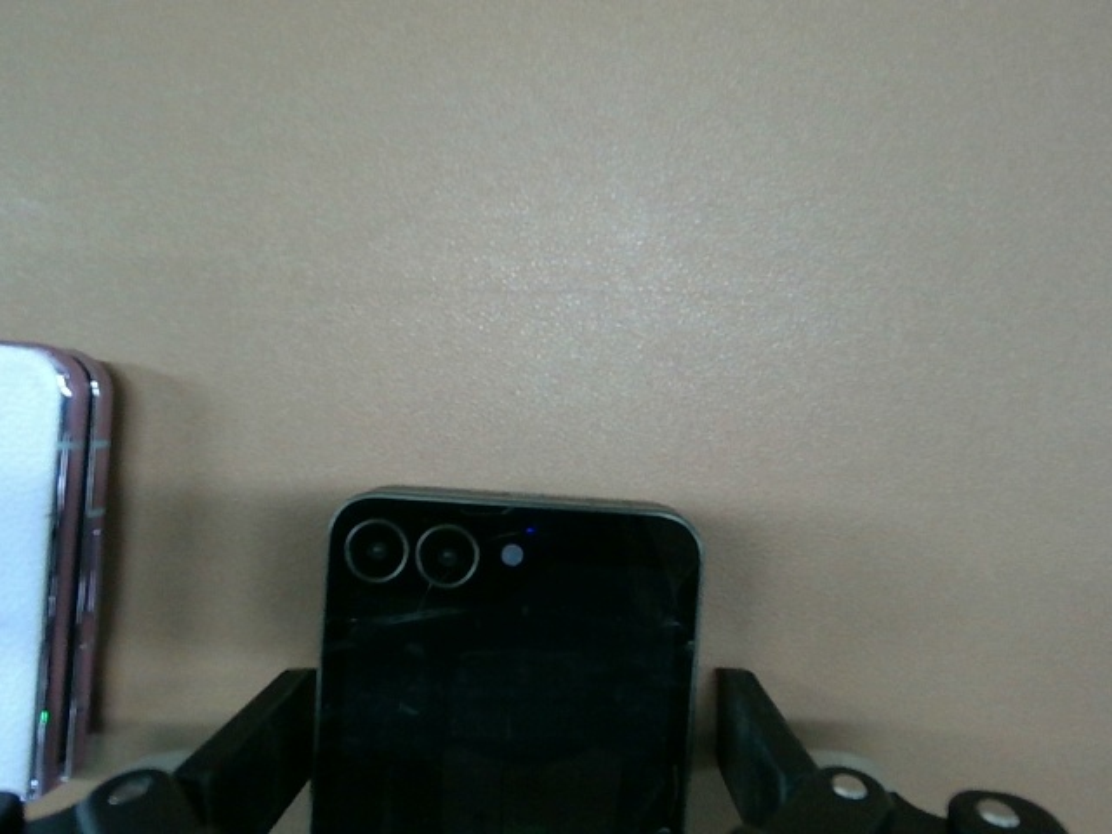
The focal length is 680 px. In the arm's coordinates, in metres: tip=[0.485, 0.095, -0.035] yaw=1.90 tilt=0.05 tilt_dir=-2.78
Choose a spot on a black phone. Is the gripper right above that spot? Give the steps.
Black phone: pixel (508, 678)
Going straight down, the gripper lands at: (519, 679)
Error right in the picture: about 0.001 m
Error up in the picture: about 0.019 m
Picture right, in the arm's axes = (cos(yaw), sin(yaw)) = (cos(1.90), sin(1.90)) = (-0.323, 0.946)
Picture up, in the arm's axes = (-sin(yaw), cos(yaw)) = (-0.946, -0.323)
Move = error right * picture right + error up * picture up = 0.001 * (-0.323, 0.946) + 0.019 * (-0.946, -0.323) = (-0.018, -0.005) m
Target = tip + move = (0.485, 0.095) + (-0.018, -0.005) = (0.467, 0.090) m
Distance to move = sqrt((-0.018)^2 + (-0.005)^2) = 0.019 m
Lined up (within 0.02 m)? 0.019 < 0.02, so yes
